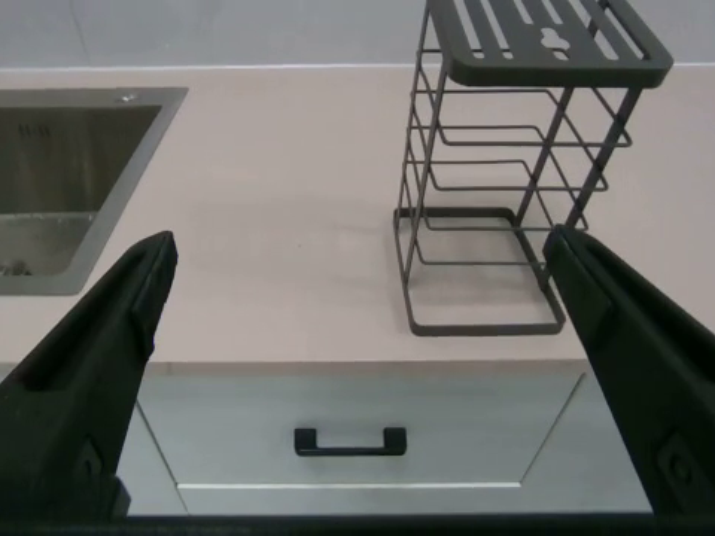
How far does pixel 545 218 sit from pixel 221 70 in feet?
1.84

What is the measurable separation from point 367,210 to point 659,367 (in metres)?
0.41

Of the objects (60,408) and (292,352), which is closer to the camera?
(60,408)

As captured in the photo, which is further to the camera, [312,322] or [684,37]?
[684,37]

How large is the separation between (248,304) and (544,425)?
28.1 centimetres

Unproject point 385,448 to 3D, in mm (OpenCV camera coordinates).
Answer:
(24, 164, 443)

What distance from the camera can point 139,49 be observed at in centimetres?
75.6

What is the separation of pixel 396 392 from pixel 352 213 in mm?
186

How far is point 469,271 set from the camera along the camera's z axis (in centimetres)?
42.7

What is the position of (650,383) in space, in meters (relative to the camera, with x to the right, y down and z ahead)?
(0.054, 0.022, 0.093)

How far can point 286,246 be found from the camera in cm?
44.7

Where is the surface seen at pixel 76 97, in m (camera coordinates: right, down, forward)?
(-0.411, -0.250, 0.686)

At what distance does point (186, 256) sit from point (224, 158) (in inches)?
7.04

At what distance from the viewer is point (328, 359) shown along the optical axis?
0.35 m

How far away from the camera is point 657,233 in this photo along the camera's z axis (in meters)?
0.48

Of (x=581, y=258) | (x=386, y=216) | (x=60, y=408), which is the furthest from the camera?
(x=386, y=216)

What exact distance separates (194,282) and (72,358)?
1.087 feet

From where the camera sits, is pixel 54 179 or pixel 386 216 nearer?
pixel 386 216

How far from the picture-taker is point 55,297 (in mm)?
387

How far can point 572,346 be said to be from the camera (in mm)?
371

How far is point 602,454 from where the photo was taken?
0.48 metres

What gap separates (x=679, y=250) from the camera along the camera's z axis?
0.46 metres

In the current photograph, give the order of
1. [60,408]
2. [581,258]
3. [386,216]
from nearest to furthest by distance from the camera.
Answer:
[60,408] → [581,258] → [386,216]
